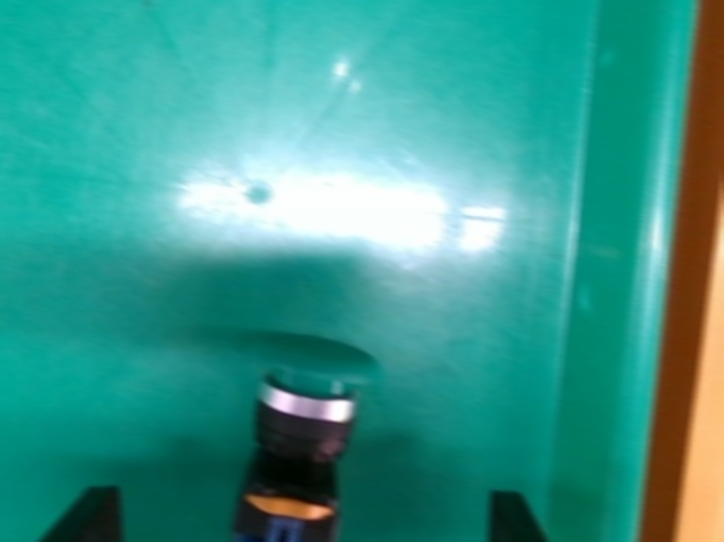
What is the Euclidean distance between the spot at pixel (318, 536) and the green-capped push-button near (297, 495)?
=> 0.5 in
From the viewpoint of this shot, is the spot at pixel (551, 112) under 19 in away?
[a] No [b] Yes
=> b
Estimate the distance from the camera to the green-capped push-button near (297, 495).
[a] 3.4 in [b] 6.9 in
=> b
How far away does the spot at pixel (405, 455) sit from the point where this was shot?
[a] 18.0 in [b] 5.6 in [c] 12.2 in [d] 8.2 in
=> d
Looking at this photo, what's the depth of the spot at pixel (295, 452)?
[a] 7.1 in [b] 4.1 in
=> a
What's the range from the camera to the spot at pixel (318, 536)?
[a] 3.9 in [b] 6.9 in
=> b
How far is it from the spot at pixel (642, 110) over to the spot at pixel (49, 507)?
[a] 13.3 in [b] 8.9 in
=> b
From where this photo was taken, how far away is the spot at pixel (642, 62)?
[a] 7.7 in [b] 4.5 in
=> a
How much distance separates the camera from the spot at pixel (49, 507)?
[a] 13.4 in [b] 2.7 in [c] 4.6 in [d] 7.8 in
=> d
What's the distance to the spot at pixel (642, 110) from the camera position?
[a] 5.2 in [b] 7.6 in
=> b
